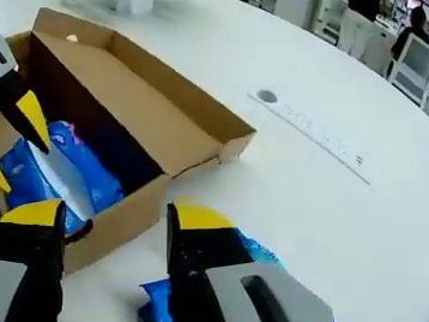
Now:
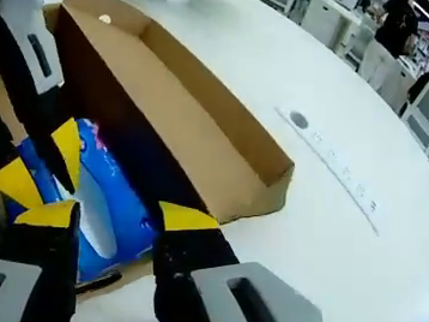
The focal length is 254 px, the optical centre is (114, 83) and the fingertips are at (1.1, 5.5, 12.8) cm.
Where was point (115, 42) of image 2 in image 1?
[81, 56]
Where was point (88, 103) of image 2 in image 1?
[66, 112]
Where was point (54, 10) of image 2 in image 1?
[25, 37]
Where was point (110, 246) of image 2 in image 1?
[89, 211]
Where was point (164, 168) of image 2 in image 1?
[130, 149]
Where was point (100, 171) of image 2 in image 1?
[76, 156]
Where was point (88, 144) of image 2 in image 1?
[66, 139]
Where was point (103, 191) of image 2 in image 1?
[79, 169]
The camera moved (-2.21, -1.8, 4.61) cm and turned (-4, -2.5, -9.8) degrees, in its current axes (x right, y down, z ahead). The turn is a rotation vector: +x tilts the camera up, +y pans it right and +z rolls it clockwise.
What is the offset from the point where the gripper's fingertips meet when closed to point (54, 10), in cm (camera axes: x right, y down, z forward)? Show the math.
Match in image 1: (25, 37)
Lens distortion: small
Without the rotation = (25, 37) rotated by (4, 2.5, 9.8) degrees = (46, 6)
Parallax in x = 46 - 54 = -8 px, too small to triangulate
Estimated depth: about 30.5 cm
Right of the camera: about -7.6 cm
Down from the camera: about -9.3 cm
From the fingertips = (right, down, depth) - fingertips = (-7.6, -9.3, 30.5) - (1.1, 5.5, 12.8) = (-8.7, -14.8, 17.7) cm
Would the fingertips close on that exact spot? no
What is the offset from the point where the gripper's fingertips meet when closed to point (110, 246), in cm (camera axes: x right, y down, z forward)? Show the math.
Match in image 1: (89, 211)
Lens distortion: too large to triangulate
Estimated depth: about 13.4 cm
Right of the camera: about -0.2 cm
Down from the camera: about 10.1 cm
From the fingertips = (right, down, depth) - fingertips = (-0.2, 10.1, 13.4) - (1.1, 5.5, 12.8) = (-1.3, 4.6, 0.6) cm
Would the fingertips close on that exact spot? no
